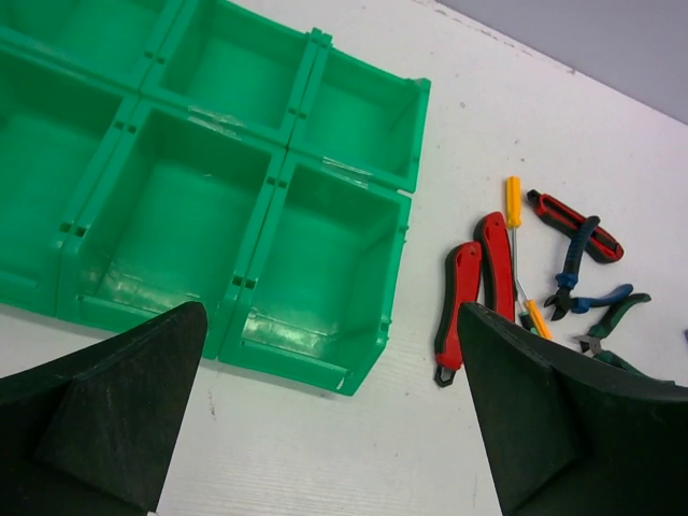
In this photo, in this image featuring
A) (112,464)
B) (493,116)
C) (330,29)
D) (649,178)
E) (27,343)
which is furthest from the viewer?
(649,178)

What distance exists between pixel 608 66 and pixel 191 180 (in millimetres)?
635

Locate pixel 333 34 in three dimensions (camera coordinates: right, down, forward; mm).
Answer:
(-16, -277, 506)

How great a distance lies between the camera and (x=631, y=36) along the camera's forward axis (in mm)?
584

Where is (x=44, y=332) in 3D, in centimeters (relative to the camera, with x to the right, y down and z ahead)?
(-23.9, 5.5, 32.8)

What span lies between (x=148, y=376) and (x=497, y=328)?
0.092 m

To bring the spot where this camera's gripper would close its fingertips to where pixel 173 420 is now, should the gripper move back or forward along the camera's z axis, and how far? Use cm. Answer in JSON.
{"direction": "back", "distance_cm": 2.7}

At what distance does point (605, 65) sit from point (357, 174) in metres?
0.519

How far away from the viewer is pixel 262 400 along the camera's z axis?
14.45 inches

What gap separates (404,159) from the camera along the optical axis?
0.399m

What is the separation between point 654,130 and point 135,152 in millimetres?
754

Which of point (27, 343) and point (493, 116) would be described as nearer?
point (27, 343)

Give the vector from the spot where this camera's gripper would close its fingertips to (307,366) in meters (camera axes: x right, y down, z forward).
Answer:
(-0.026, 0.067, 0.193)

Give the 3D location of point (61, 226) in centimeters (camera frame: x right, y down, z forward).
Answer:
(-19.4, -2.5, 28.2)

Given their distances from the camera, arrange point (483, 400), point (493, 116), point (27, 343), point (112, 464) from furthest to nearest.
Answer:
point (493, 116)
point (27, 343)
point (483, 400)
point (112, 464)

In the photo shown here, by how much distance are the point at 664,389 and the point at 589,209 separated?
57.7 centimetres

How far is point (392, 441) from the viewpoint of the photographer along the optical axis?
394 mm

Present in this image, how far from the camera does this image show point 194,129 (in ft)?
1.109

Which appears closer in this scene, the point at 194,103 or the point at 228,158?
the point at 194,103

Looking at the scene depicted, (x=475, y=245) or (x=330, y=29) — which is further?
(x=330, y=29)

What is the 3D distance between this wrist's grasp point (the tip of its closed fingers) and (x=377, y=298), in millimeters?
209

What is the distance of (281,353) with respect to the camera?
0.336 m

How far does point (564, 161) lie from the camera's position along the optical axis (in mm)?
577

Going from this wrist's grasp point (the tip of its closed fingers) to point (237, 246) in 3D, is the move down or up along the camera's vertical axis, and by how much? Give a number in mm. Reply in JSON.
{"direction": "up", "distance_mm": 32}

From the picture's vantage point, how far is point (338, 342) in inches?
15.65

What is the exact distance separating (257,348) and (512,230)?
1.121 feet

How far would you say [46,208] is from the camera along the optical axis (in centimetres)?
34.4
